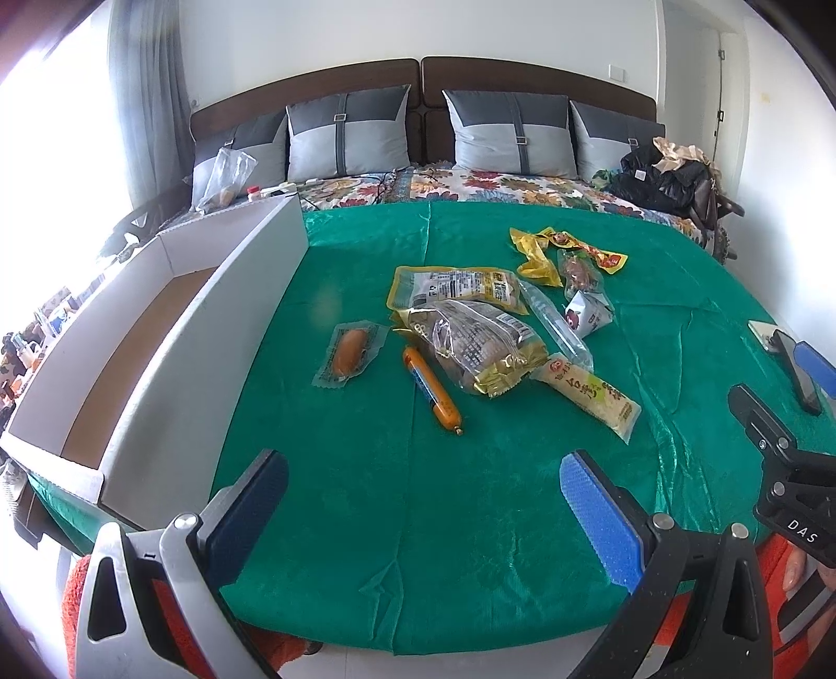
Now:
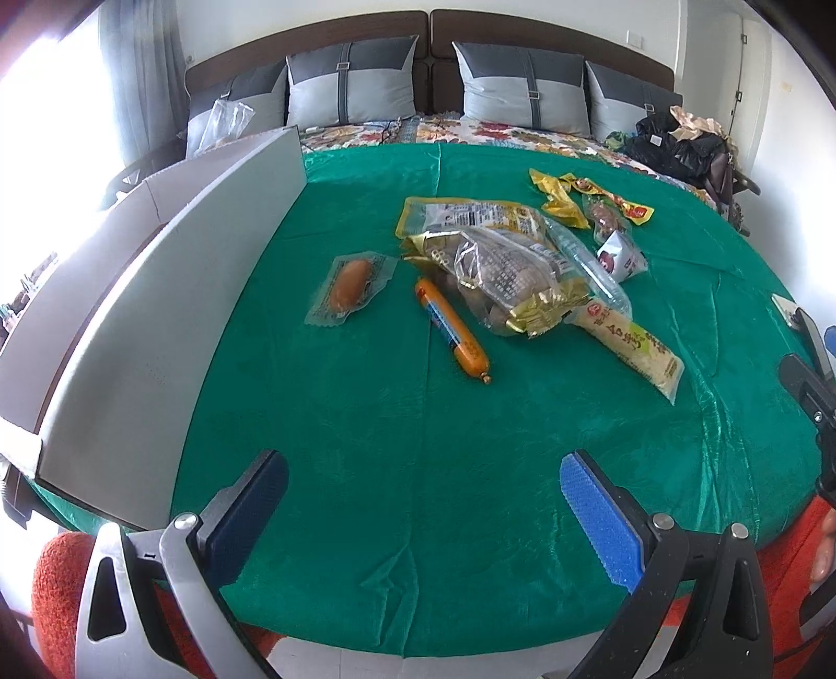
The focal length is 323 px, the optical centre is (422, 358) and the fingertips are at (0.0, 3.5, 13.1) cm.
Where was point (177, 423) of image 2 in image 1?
[206, 467]
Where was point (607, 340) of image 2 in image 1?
[567, 392]
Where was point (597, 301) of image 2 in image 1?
[560, 357]
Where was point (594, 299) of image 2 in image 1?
[556, 356]
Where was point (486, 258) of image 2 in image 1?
[457, 333]
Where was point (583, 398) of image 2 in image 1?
[543, 444]
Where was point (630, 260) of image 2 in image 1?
[594, 316]
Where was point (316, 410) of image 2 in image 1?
[324, 458]
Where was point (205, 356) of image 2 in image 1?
[228, 409]
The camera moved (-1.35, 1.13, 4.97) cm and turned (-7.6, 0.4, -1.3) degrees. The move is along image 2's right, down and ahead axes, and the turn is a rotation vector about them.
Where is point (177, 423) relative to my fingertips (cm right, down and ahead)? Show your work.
Same point in image 1: (206, 467)
Lens distortion: too large to triangulate
Depth by eye ≈ 16.3 cm
Right of the camera ≈ -16.0 cm
Down from the camera ≈ 4.3 cm
From the fingertips = (right, down, depth) − fingertips = (-16.0, 4.3, 16.3) − (0.0, 3.5, 13.1) = (-16.0, 0.8, 3.2) cm
Would the fingertips close on that exact spot? no
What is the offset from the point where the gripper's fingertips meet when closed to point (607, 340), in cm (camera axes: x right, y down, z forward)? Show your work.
Same point in image 1: (567, 392)
Lens distortion: too large to triangulate
Depth by eye ≈ 20.5 cm
Right of the camera ≈ 13.4 cm
Down from the camera ≈ -1.3 cm
From the fingertips = (right, down, depth) − fingertips = (13.4, -1.3, 20.5) − (0.0, 3.5, 13.1) = (13.4, -4.8, 7.4) cm
Would the fingertips close on that exact spot? no
